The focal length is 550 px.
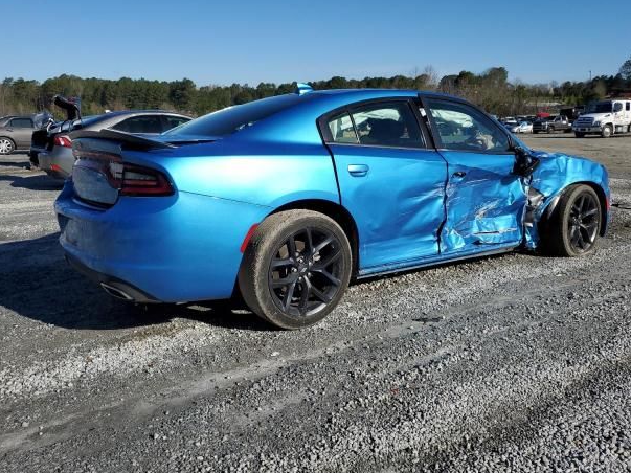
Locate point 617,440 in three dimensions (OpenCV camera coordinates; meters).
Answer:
(1.21, 0.81, 2.19)

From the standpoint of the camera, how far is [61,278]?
171 inches

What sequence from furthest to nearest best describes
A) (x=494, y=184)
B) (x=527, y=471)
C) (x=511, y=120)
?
(x=511, y=120) > (x=494, y=184) > (x=527, y=471)

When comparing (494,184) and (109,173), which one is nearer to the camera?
(109,173)

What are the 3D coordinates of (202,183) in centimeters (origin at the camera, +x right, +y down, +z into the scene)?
(-60, -28, 290)

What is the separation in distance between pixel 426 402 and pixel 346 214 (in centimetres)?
138

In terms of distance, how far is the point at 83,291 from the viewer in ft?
13.3

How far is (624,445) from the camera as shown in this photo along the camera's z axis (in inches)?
84.8

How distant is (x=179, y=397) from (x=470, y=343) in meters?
1.63

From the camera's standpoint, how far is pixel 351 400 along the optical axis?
250 cm

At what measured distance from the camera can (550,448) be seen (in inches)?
84.1

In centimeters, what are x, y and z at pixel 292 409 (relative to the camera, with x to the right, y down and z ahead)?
(-10, 77, 243)

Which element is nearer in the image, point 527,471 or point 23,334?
point 527,471

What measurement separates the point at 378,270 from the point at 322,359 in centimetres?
98

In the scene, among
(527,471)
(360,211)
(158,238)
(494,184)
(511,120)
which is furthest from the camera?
(511,120)

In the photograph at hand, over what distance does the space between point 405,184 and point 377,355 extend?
125 centimetres

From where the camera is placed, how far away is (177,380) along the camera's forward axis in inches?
107

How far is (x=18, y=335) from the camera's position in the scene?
3270mm

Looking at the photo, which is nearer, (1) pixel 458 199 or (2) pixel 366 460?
(2) pixel 366 460

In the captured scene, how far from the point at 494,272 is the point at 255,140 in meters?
2.41

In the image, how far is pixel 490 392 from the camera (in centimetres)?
256

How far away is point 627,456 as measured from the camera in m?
2.08

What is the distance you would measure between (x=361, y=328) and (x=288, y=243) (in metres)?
0.69
